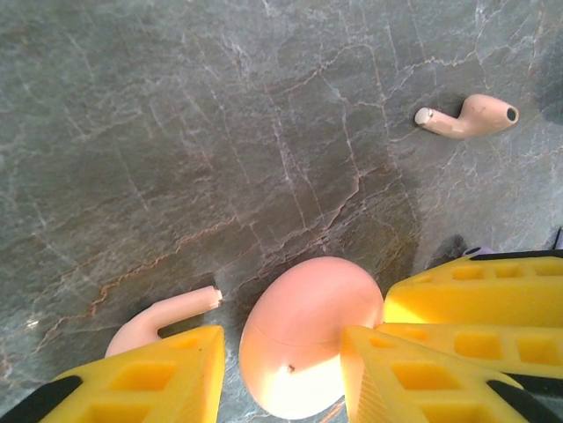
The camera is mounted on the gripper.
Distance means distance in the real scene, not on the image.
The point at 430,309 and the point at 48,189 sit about 12 centimeters from each other.
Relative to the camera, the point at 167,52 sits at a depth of 7 centimeters.
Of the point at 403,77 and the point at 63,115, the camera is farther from the point at 403,77.
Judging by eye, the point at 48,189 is 7 centimeters from the camera.
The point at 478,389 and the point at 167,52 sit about 9 centimeters from each other.
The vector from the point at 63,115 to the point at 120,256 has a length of 3 centimeters.
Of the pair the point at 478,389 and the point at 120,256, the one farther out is the point at 120,256.
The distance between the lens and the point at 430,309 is 12 centimeters.
